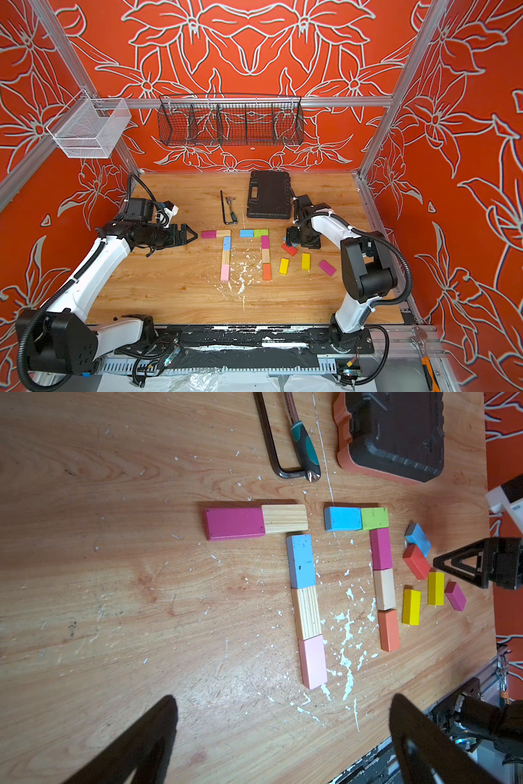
**Does the point at (460, 733) or the point at (267, 615) sit farther from the camera?
A) the point at (267, 615) B) the point at (460, 733)**
B

**How far off is the magenta top block at (235, 523) from whoever took this picture?
A) 22.7 cm B) 46.5 cm**
A

**Does the point at (456, 488) sit beyond the 70 cm mark from the camera?
A) Yes B) No**
B

**How far is the point at (134, 624) from where the picture was taken?
A) 20.9 cm B) 13.2 cm**
A

